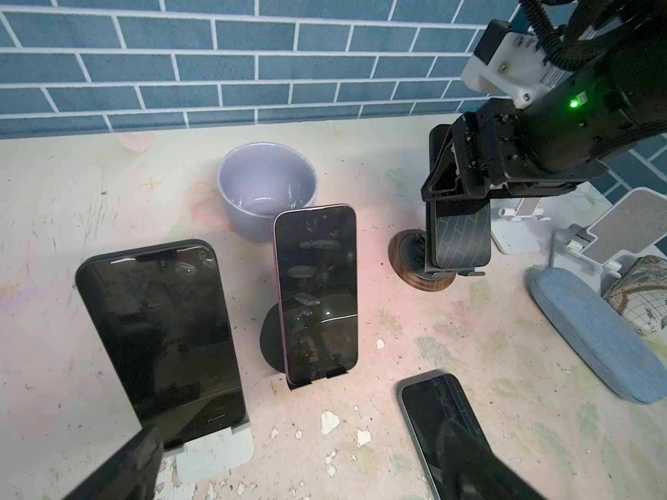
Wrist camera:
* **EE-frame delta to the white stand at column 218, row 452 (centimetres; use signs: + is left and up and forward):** (+6.9, -15.7, +9.7)
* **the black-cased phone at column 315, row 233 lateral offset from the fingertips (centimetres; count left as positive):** -1.6
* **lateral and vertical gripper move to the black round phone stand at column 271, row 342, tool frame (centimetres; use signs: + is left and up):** (+2.6, -11.3)
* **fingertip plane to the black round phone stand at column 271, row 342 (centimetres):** 18.2
